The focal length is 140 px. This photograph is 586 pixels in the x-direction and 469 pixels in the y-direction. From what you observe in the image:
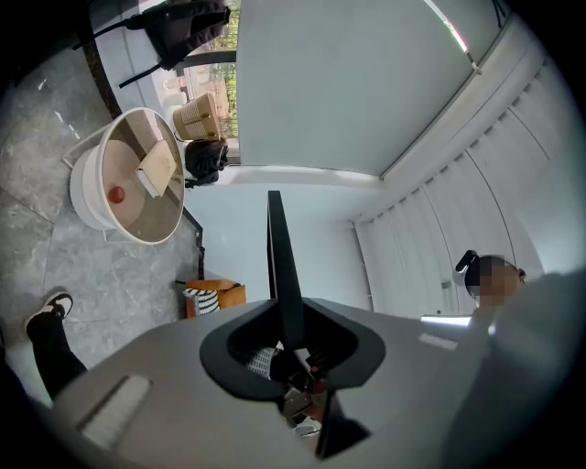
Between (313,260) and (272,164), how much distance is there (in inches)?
59.65

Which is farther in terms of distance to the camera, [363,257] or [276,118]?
[363,257]

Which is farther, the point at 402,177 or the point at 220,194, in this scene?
the point at 402,177

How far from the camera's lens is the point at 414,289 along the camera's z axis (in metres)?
1.494

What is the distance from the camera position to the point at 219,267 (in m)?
1.773

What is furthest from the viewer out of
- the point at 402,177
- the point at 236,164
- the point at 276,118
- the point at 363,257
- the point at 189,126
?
the point at 363,257

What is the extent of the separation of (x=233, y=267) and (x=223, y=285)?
506 mm

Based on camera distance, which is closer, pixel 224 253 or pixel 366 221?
pixel 224 253

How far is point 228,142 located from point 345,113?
1154 millimetres

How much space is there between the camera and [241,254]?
1.900 metres

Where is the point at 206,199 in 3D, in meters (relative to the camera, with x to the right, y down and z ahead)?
(-0.864, -0.355, 1.246)

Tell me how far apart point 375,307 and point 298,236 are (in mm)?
1914

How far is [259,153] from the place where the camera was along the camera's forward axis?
110.6 centimetres

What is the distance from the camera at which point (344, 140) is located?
1.086 meters

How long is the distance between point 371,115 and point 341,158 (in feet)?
1.694

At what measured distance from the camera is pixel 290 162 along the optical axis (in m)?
1.287

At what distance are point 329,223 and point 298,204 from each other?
97.2 centimetres

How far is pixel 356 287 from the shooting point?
2.193 m

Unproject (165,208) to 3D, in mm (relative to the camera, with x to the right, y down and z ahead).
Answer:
(-736, -151, 630)

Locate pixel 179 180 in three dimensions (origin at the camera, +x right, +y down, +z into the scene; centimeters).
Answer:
(-69.6, -32.9, 68.1)

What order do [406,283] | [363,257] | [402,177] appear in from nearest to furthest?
[402,177]
[406,283]
[363,257]

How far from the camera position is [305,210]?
6.085ft

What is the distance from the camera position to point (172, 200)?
2.182ft
